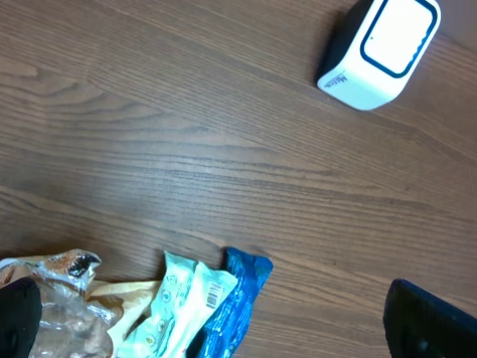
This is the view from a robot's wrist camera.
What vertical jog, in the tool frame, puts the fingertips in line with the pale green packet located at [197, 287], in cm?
16.6 centimetres down

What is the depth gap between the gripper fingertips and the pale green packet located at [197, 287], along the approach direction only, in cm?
17.6 centimetres

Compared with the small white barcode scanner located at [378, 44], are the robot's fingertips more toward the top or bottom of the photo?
bottom

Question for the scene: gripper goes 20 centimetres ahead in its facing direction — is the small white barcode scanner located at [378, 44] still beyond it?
yes

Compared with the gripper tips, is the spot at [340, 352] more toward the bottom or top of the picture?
bottom

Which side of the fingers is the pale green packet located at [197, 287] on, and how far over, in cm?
1.0 centimetres to the left

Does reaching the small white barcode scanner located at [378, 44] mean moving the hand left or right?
right

